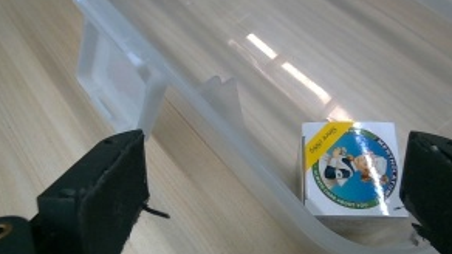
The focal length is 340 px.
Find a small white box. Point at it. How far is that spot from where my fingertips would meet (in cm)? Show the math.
Where the fingertips would meet: at (270, 147), depth ≈ 11.2 cm
Small white box: at (352, 169), depth ≈ 15.1 cm
Forward = object depth − fingertip depth = 15.1 − 11.2 = 3.9 cm
Right of the fingertips ≈ 4.0 cm
Down from the fingertips ≈ 1.2 cm
Distance = √(forward² + right² + down²) = √(3.9² + 4.0² + 1.2²) = 5.7 cm
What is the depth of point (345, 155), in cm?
15.4
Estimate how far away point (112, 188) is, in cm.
7.3
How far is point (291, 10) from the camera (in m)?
0.283
